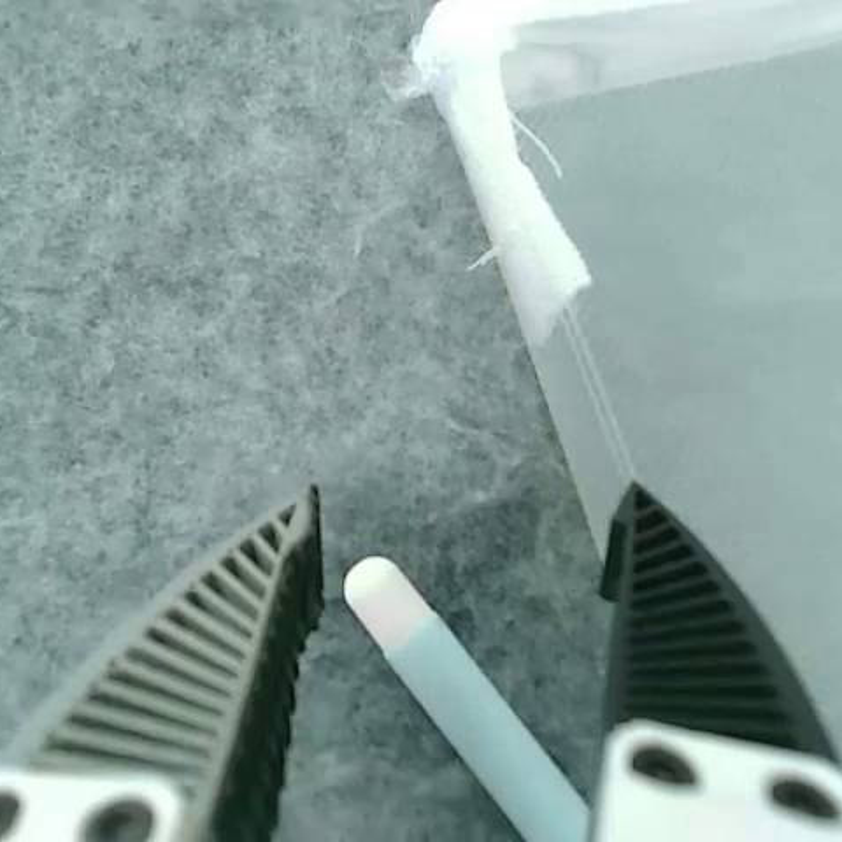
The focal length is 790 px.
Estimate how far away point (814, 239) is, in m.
0.166
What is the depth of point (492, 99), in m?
0.167
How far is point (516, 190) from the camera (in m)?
0.161
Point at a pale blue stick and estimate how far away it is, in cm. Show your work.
Location: (446, 695)
Opposite edges: (438, 727), (492, 685)
Span in pixels = √((492 - 438)² + (727 - 685)²) = 68 px
Physical span ≈ 1.2 cm
Distance = focal length × physical span / span in pixels = 790 × 1.2 / 68 = 13.9 cm
